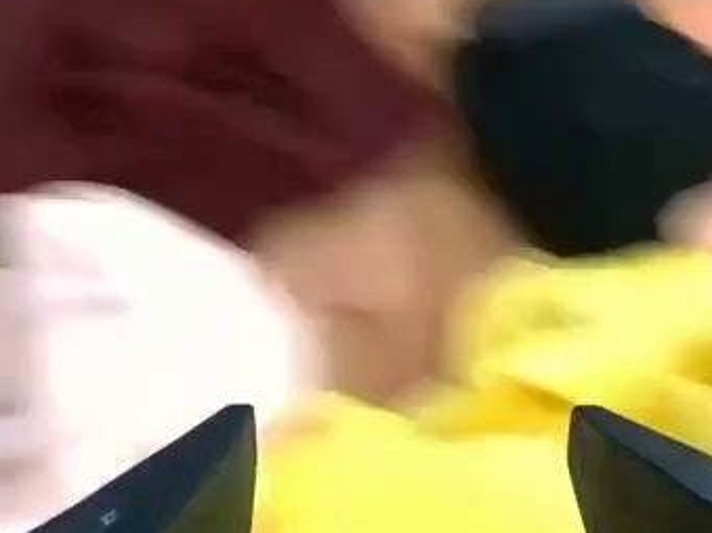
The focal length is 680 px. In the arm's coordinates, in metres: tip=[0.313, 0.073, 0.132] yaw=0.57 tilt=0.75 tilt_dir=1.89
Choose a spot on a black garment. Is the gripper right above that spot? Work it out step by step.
Black garment: pixel (605, 105)
Spot straight below the gripper: (302, 510)
Gap right in the image: about 0.100 m
Gap up in the image: about 0.144 m
Image right, in the arm's axes = (cos(yaw), sin(yaw)) = (cos(0.57), sin(0.57)) = (0.842, 0.540)
Image up, in the arm's axes = (-sin(yaw), cos(yaw)) = (-0.540, 0.842)
Move = gap right * image right + gap up * image up = 0.100 * (0.842, 0.540) + 0.144 * (-0.540, 0.842) = (0.006, 0.175) m
Goal = tip + move = (0.313, 0.073) + (0.006, 0.175) = (0.319, 0.248) m
Distance to move = sqrt(0.006^2 + 0.175^2) = 0.175 m
Lined up (within 0.02 m)? 0.175 >= 0.02, so no
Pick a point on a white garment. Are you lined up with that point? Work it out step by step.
White garment: pixel (68, 353)
Spot straight below the gripper: (302, 510)
Gap right in the image: about -0.074 m
Gap up in the image: about 0.036 m
Image right, in the arm's axes = (cos(yaw), sin(yaw)) = (cos(0.57), sin(0.57)) = (0.842, 0.540)
Image up, in the arm's axes = (-sin(yaw), cos(yaw)) = (-0.540, 0.842)
Move = gap right * image right + gap up * image up = -0.074 * (0.842, 0.540) + 0.036 * (-0.540, 0.842) = (-0.082, -0.010) m
Goal = tip + move = (0.313, 0.073) + (-0.082, -0.010) = (0.231, 0.063) m
Distance to move = sqrt((-0.082)^2 + (-0.010)^2) = 0.083 m
Lined up (within 0.02 m)? 0.083 >= 0.02, so no
